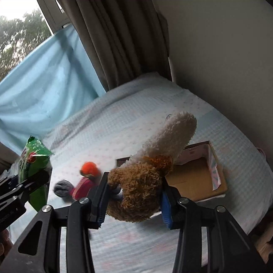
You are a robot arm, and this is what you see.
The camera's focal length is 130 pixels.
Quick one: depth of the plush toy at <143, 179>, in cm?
9.3 centimetres
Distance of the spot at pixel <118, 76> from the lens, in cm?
83.0 centimetres
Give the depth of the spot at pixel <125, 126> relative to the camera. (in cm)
61.6 centimetres
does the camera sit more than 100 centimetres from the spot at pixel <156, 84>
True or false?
False
